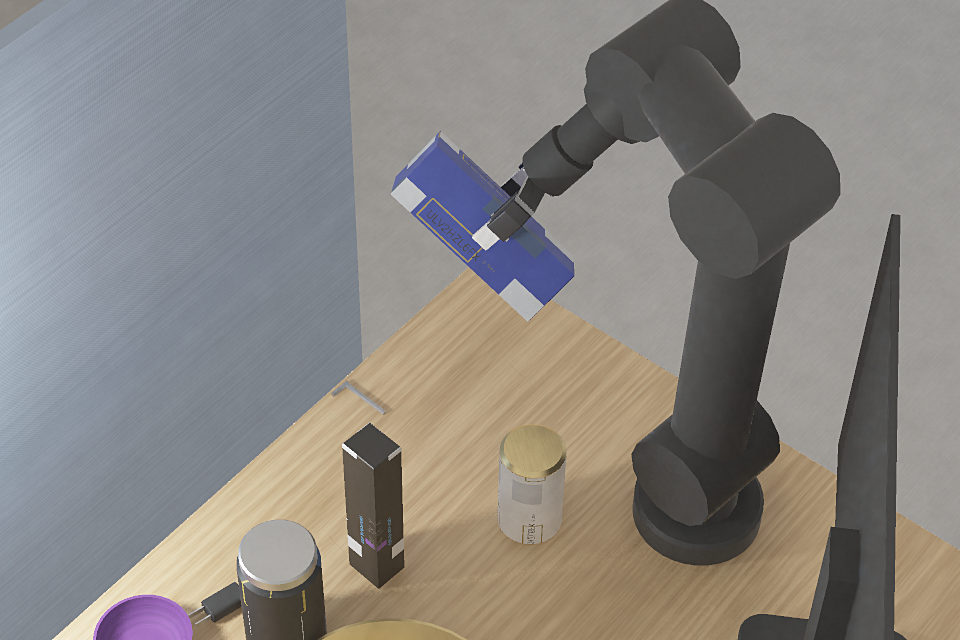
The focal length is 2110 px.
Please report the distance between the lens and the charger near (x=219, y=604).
Close to 2.08 m.

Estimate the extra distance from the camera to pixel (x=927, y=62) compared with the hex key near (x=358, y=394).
It's 1.34 m deeper.

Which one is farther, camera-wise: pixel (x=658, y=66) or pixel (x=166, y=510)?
Pixel (x=166, y=510) is deeper.

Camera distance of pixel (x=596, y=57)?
1.98 m or so.

